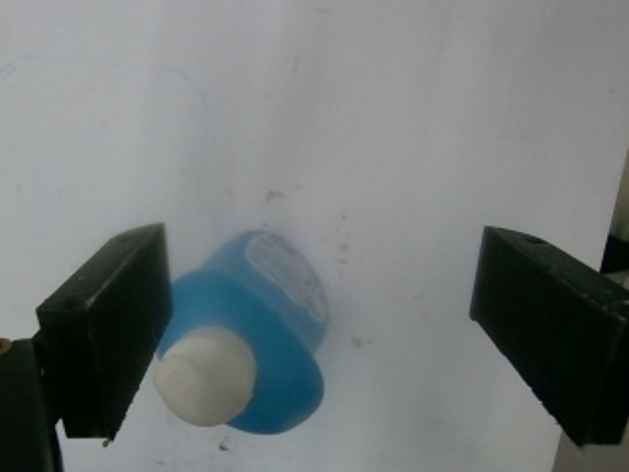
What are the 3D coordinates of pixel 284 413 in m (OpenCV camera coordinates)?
(-0.013, 0.073, 0.174)

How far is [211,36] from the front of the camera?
1.020 ft

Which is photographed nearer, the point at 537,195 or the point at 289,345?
the point at 289,345

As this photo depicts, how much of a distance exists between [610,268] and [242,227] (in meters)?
0.432

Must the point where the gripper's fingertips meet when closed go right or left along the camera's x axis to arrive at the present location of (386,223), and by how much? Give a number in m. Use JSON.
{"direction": "right", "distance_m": 0.052}

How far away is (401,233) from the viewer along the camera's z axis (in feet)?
1.058

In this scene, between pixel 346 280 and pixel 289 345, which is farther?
pixel 346 280

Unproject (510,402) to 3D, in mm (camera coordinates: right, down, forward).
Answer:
(147, 126, 335)

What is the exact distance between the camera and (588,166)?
31.2 centimetres

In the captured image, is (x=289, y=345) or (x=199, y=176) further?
(x=199, y=176)

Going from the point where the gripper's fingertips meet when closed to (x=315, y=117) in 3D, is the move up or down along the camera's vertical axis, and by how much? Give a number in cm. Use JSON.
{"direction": "up", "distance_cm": 9.5}

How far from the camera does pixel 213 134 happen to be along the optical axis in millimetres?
319

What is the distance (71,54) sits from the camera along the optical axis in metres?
0.315

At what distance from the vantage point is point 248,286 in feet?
0.584

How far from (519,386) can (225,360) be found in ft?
0.908

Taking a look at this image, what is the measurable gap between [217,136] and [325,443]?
0.845ft

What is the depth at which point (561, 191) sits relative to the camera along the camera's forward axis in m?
0.315

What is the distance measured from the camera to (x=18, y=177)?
1.074ft

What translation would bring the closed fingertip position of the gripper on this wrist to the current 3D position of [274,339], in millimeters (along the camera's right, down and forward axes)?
(-16, 33, 52)

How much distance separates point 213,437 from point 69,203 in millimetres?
225

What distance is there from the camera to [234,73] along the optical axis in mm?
313

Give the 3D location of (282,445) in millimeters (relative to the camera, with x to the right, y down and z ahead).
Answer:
(-27, 171, 346)

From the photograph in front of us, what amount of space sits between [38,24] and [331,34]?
0.228m

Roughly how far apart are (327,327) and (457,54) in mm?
218

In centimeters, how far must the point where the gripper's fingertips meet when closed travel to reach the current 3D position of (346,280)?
21.7
